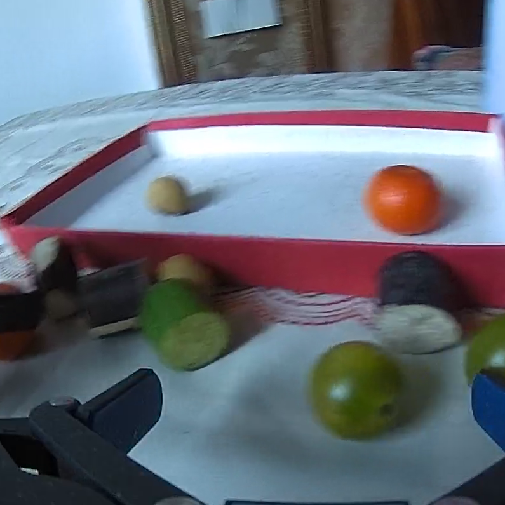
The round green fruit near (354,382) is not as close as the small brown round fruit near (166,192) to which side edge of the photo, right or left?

left

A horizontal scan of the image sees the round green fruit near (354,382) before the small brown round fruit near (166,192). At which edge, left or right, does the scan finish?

left

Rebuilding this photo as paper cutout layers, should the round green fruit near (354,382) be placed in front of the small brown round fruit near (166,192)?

yes

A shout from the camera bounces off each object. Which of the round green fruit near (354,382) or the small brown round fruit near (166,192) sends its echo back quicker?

the round green fruit

